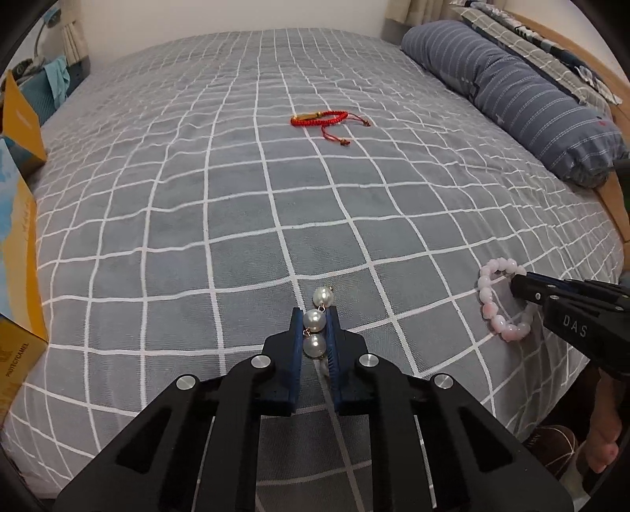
Seen from the camera, the grey checked bedspread at 236,221 lies at a depth of 6 inches.
The Euclidean distance from the spot at pixel 340,362 to the grey checked bedspread at 236,221 measures 5 inches.
The spot at pixel 451,261 lies at roughly 6 inches from the camera.
Comparing the spot at pixel 226,221 with the spot at pixel 340,362, the nearer to the camera is the spot at pixel 340,362.
Between the spot at pixel 431,383 and the spot at pixel 295,417, the one that comes first in depth is the spot at pixel 431,383.
From the viewpoint of this photo, the spot at pixel 469,345 is 5 inches away.
Seen from the camera, the spot at pixel 160,227 lies at a depth of 6 inches.
